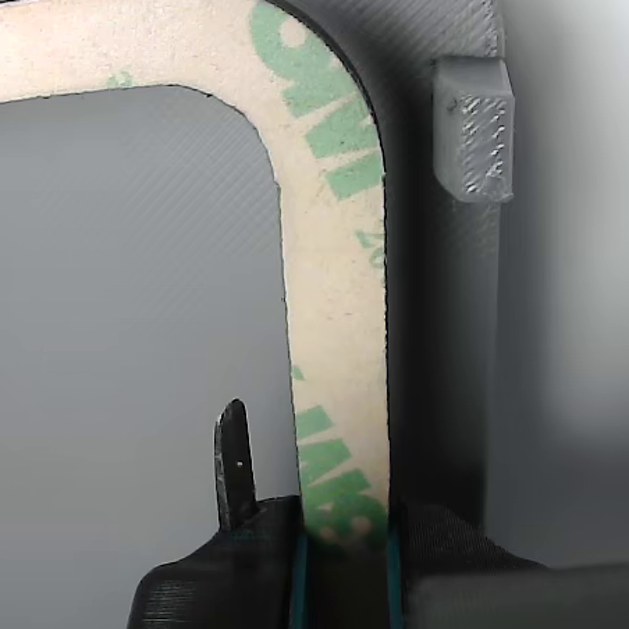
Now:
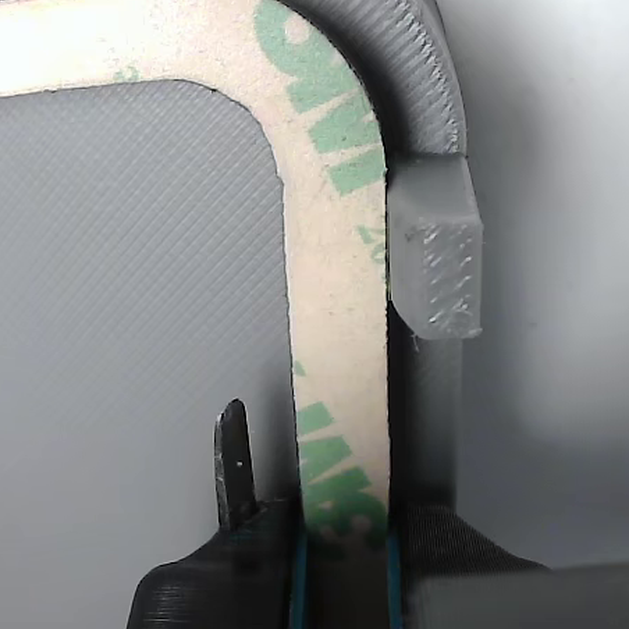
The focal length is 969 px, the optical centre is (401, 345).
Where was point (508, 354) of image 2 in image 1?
[545, 281]
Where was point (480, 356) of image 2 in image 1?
[519, 282]
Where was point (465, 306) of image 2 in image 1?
[499, 171]
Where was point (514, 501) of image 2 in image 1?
[548, 430]
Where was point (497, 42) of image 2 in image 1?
out of view
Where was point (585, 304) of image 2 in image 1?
[618, 235]
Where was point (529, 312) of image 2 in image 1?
[565, 241]
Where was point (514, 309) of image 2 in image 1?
[551, 237]
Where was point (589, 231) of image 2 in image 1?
[622, 166]
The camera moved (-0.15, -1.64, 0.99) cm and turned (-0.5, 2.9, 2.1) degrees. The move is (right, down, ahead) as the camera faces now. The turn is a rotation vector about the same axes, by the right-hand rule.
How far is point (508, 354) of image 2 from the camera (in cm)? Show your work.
Match in image 1: (545, 281)
Lens distortion: small
With the camera's turn undone = (545, 281) rotated by (0.5, -2.9, -2.1) degrees = (493, 269)
Disparity in y = 269 − 354 = -85 px
Pixels from centre = 269 − 345 = -76 px
Depth = (focal length × move down − pixels from centre × move ahead) ÷ disparity = (969 × (-1.64) − (-76) × 0.99) ÷ (-85) = (-1589.16 − (-75.24)) ÷ (-85) = -1513.92 ÷ (-85) = 17.8 cm
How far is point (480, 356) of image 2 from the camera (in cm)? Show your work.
Match in image 1: (519, 282)
Lens distortion: small
With the camera's turn undone = (519, 282) rotated by (0.5, -2.9, -2.1) degrees = (467, 270)
Disparity in y = 270 − 356 = -86 px
Pixels from centre = 270 − 345 = -75 px
Depth = (focal length × move down − pixels from centre × move ahead) ÷ disparity = (969 × (-1.64) − (-75) × 0.99) ÷ (-86) = (-1589.16 − (-74.25)) ÷ (-86) = -1514.91 ÷ (-86) = 17.6 cm
